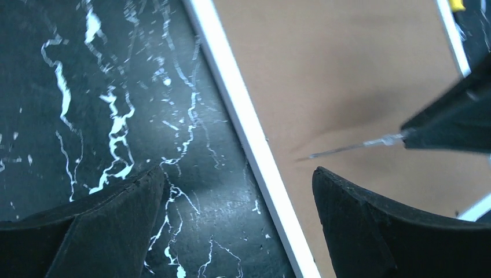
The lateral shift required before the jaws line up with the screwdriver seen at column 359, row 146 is 0.140 m to the right.
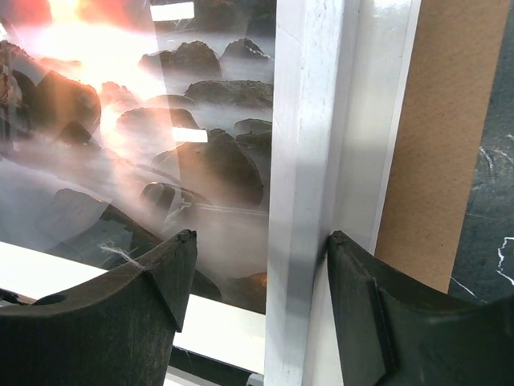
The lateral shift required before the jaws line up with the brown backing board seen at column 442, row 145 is 0.071 m to the right.
